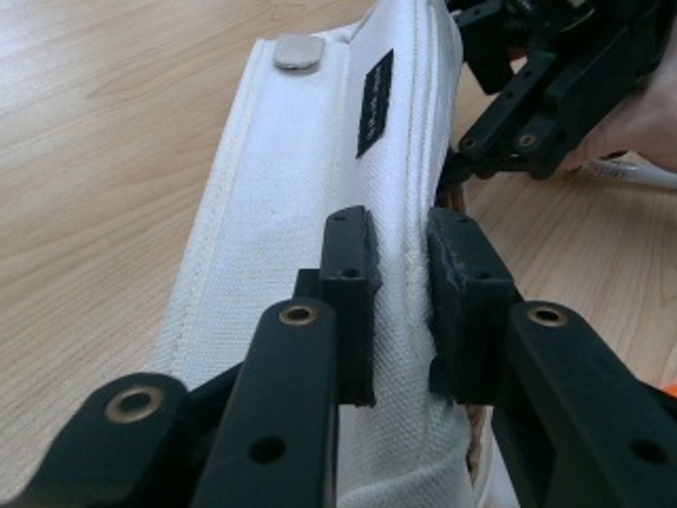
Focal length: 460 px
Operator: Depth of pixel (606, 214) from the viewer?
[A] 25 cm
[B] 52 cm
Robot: A
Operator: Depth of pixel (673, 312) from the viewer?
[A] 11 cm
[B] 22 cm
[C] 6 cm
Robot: B
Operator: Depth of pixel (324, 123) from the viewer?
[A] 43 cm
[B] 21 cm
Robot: B
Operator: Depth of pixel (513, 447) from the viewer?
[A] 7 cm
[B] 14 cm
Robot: A
